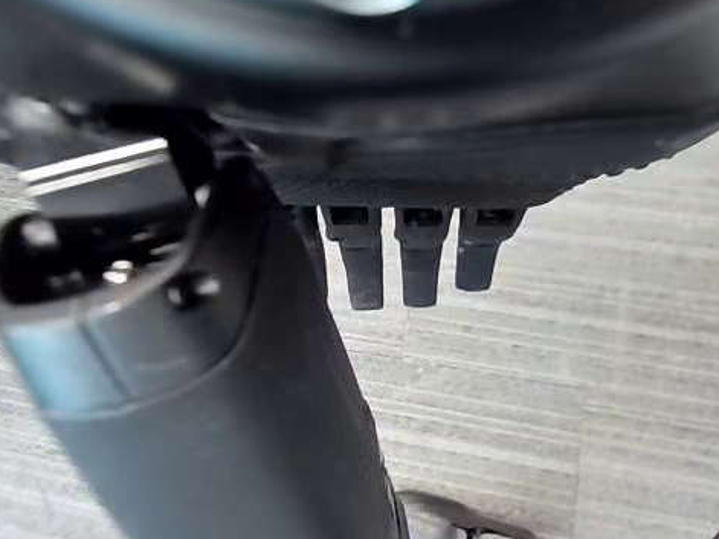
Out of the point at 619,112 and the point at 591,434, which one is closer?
the point at 619,112

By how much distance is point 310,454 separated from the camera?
7.2 cm

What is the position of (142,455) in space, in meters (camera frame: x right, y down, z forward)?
(-0.027, 0.024, 0.061)

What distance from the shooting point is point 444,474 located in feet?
2.00

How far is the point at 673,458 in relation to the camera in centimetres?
53.8

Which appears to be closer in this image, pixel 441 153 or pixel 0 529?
pixel 441 153

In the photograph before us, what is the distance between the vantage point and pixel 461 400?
24.37 inches

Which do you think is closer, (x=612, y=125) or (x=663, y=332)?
(x=612, y=125)

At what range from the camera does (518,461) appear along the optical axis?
58.6 cm

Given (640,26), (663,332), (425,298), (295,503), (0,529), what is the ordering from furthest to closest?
1. (0,529)
2. (663,332)
3. (425,298)
4. (295,503)
5. (640,26)

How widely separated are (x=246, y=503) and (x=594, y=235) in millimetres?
650

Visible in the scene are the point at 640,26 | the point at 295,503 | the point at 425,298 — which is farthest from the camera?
the point at 425,298

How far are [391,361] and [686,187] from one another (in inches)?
18.75

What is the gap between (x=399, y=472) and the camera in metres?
0.63

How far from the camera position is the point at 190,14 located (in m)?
0.05

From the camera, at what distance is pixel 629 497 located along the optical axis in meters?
0.54

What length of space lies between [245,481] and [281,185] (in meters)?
0.05

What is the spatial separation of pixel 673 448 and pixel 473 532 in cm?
27.4

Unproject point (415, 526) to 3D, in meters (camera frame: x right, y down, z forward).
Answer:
(0.074, 0.332, 0.588)

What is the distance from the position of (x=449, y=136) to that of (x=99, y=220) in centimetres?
4.4

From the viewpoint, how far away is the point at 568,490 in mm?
564

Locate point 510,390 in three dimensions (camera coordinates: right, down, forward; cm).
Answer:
(20.5, 16.4, 60.5)

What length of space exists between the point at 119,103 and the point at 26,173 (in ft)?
0.05
